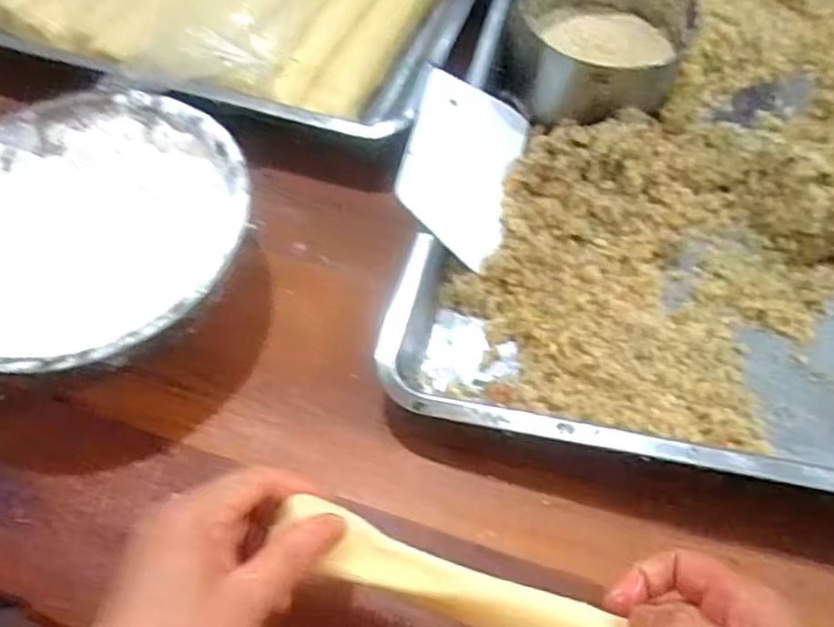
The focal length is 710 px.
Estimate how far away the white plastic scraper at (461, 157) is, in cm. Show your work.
Edges: (489, 95), (442, 245)
Real size ≈ 11.5 cm
Size in the image = √((489 - 442)² + (245 - 95)²) = 157 px
Depth = focal length · real size / size in the image = 710 · 11.5 / 157 = 52.0 cm
